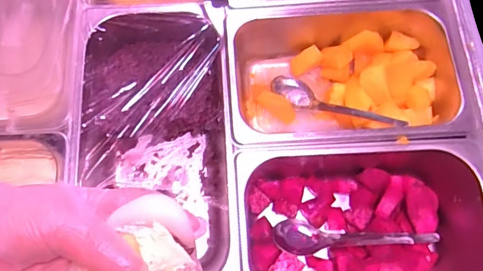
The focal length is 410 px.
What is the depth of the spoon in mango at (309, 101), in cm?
48.2
